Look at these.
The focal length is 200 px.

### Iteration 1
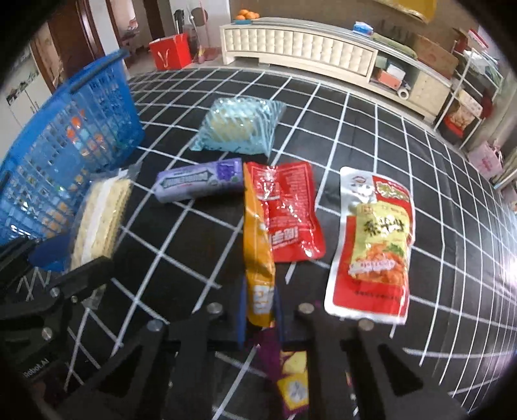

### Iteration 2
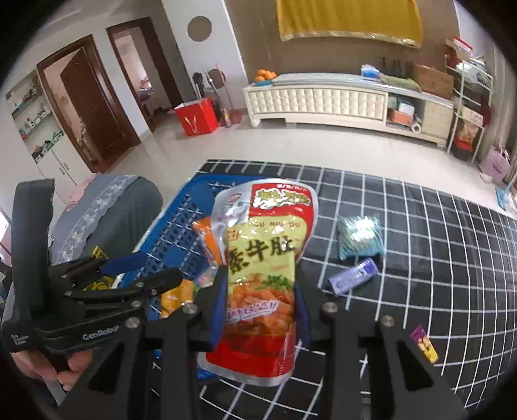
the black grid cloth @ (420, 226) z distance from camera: 29.4 cm
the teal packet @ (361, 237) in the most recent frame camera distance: 28.3 cm
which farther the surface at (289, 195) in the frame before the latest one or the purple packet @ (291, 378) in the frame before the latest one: the surface at (289, 195) in the frame before the latest one
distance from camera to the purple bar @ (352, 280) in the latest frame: 25.8 cm
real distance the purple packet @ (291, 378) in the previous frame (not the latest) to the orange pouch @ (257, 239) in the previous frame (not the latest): 9.8 cm
